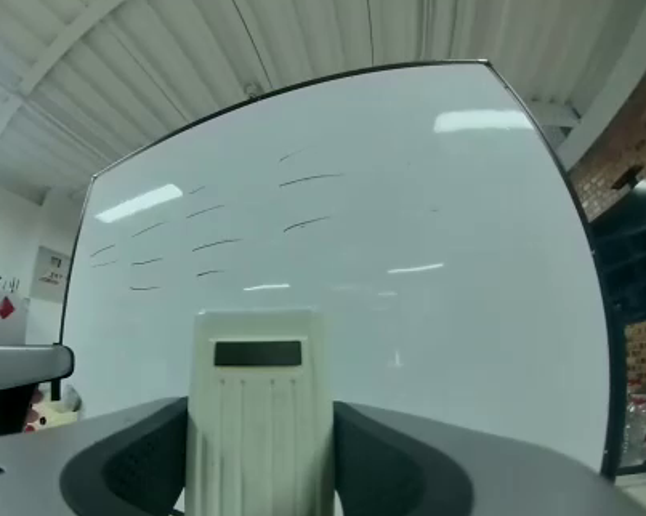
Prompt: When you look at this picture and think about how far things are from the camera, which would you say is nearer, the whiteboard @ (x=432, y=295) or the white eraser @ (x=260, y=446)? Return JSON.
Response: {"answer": "white eraser"}

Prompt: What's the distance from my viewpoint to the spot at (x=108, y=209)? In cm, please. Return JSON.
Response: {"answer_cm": 50.8}

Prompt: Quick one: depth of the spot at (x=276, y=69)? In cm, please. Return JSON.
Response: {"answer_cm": 137.7}

